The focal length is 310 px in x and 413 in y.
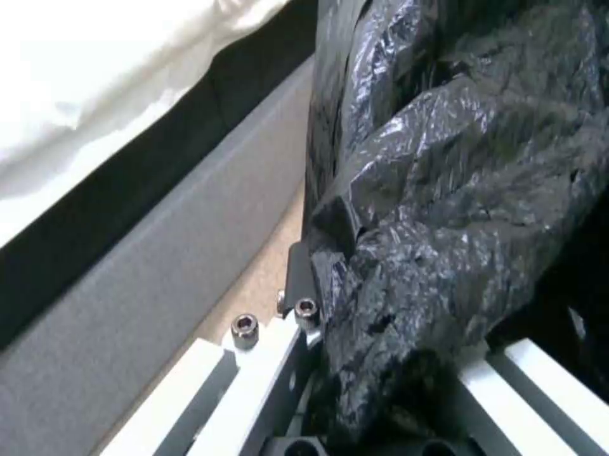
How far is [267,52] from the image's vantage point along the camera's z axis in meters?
0.630

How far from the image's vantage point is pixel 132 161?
41.4 cm

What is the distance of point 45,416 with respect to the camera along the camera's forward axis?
0.379 metres

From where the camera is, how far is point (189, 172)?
50.2 cm

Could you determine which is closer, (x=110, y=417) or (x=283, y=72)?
(x=110, y=417)

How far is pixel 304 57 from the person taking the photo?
2.480ft

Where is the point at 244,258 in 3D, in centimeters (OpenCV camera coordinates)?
(-11.8, 3.9, 60.1)

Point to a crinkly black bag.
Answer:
(457, 190)

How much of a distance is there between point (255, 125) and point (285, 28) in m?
0.197

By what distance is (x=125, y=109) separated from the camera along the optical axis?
1.185 feet

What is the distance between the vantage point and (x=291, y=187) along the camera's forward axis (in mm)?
711

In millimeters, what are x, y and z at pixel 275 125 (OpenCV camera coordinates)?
(-64, -166, 647)

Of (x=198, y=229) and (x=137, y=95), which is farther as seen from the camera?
(x=198, y=229)

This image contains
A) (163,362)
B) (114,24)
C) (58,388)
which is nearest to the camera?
(114,24)

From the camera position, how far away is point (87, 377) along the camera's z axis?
40.8 cm

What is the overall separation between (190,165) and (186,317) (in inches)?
7.37

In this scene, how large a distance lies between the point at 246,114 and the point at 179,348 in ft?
1.119

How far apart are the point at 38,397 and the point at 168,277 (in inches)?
7.04
